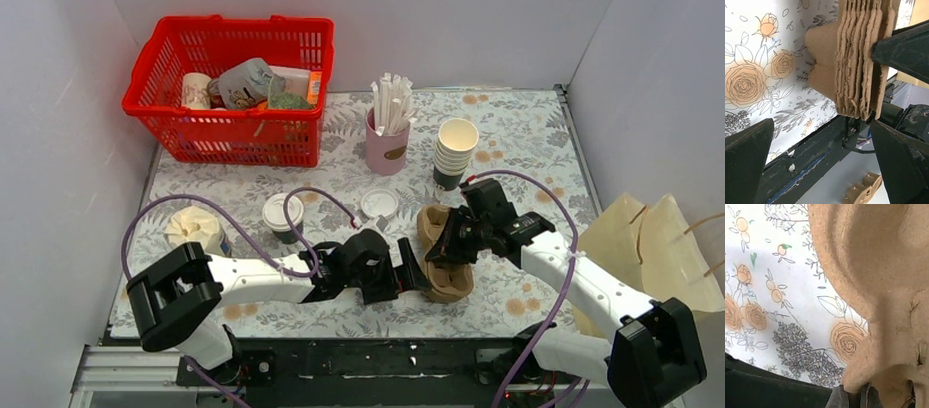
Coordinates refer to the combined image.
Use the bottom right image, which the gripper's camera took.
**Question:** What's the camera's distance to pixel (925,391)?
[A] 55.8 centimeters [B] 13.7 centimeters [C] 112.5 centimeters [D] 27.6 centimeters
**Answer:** [B] 13.7 centimeters

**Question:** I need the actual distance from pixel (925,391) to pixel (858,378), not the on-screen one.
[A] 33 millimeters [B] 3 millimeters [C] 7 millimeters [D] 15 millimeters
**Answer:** [A] 33 millimeters

